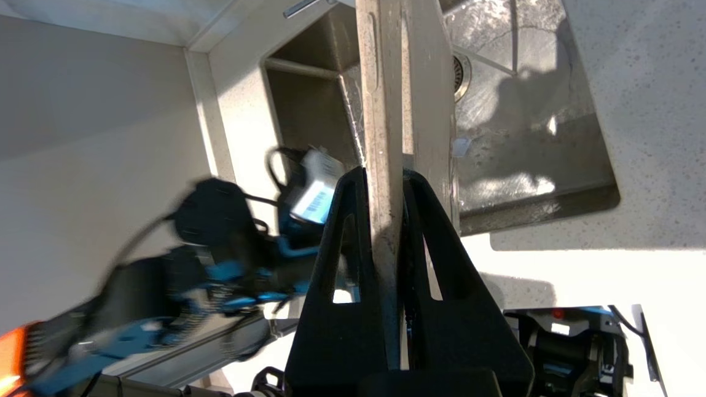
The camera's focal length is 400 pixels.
The point at <2, 32> is how far from the camera? Roughly is fine. Answer: 60 cm
60 cm: is the point at <662, 42> farther than that from the camera? Answer: Nope
how far is it the point at <662, 42> to the point at <152, 137>
Roughly is fine. Answer: 78 cm
Find the depth of the point at <484, 31>. Roughly is fine. Answer: 68 cm
Length of the straight line joining the point at <2, 32> and the point at <676, 149>? Roughly is fine. Answer: 93 cm
how far away is the point at <650, 249> from the camera in this shot
Roughly is fine. Answer: 41 cm
Please report the distance between the lens and the point at <676, 149>. Roughly is fine. Answer: 38 cm
